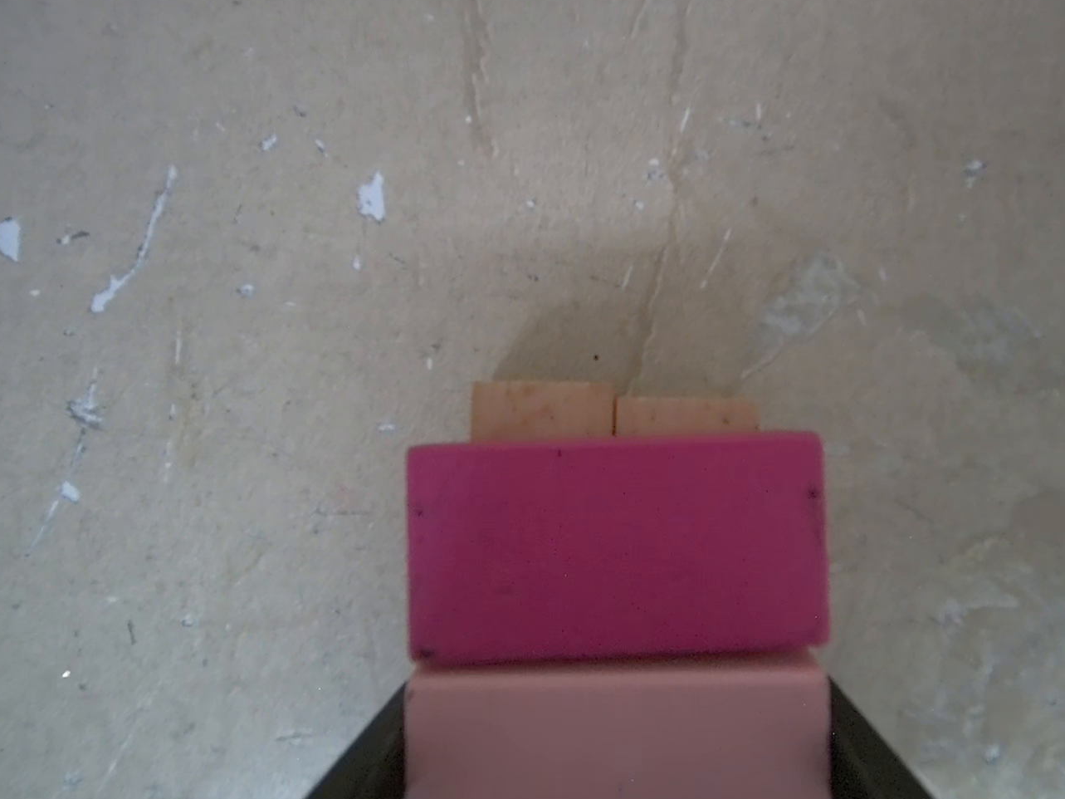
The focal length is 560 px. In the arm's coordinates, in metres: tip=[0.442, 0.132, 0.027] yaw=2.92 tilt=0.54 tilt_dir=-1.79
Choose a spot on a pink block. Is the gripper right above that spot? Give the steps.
Pink block: at (612, 546)
Going straight down, the gripper lands at: (607, 709)
Gap right in the picture ≈ 0.001 m
Gap up in the picture ≈ 0.029 m
Picture right, in the arm's axes = (cos(yaw), sin(yaw)) = (cos(2.92), sin(2.92)) = (-0.976, 0.220)
Picture up, in the arm's axes = (-sin(yaw), cos(yaw)) = (-0.220, -0.976)
Move = gap right × picture right + gap up × picture up = 0.001 × (-0.976, 0.220) + 0.029 × (-0.220, -0.976) = (-0.007, -0.028) m
New position = tip + move = (0.442, 0.132) + (-0.007, -0.028) = (0.435, 0.104) m
Distance to move = √((-0.007)² + (-0.028)²) = 0.029 m
Lined up (within 0.02 m)? 0.029 ≥ 0.02, so no
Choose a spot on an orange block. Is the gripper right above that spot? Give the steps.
Orange block: at (518, 408)
Going straight down, the gripper lands at: (607, 709)
Gap right in the picture ≈ -0.015 m
Gap up in the picture ≈ 0.048 m
Picture right, in the arm's axes = (cos(yaw), sin(yaw)) = (cos(2.92), sin(2.92)) = (-0.976, 0.220)
Picture up, in the arm's axes = (-sin(yaw), cos(yaw)) = (-0.220, -0.976)
Move = gap right × picture right + gap up × picture up = -0.015 × (-0.976, 0.220) + 0.048 × (-0.220, -0.976) = (0.004, -0.050) m
New position = tip + move = (0.442, 0.132) + (0.004, -0.050) = (0.446, 0.082) m
Distance to move = √(0.004² + (-0.050)²) = 0.050 m
Lined up (within 0.02 m)? 0.050 ≥ 0.02, so no
